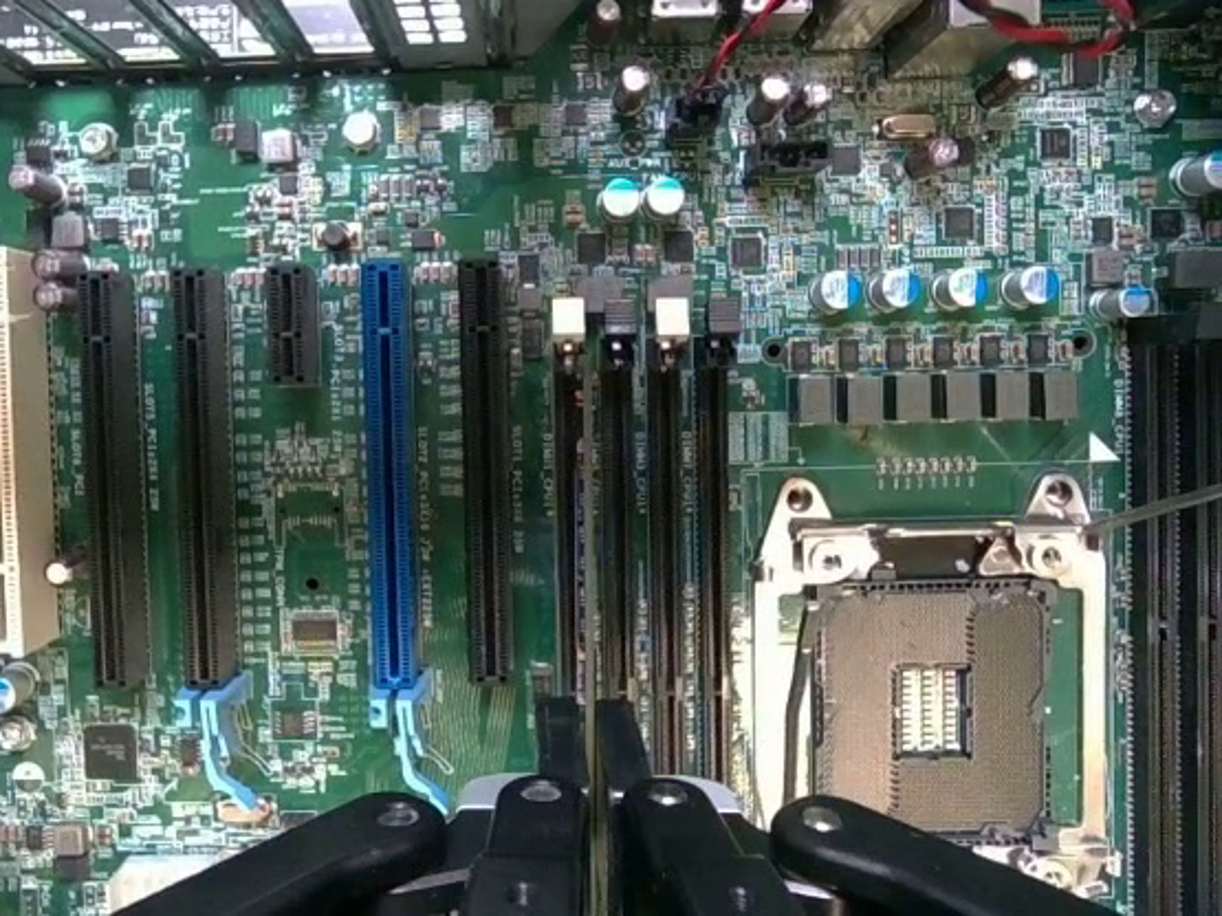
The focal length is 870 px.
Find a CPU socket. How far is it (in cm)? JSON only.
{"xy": [925, 696], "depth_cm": 18.9}
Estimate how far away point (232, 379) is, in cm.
19.2
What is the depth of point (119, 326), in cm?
18.7
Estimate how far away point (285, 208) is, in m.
0.191
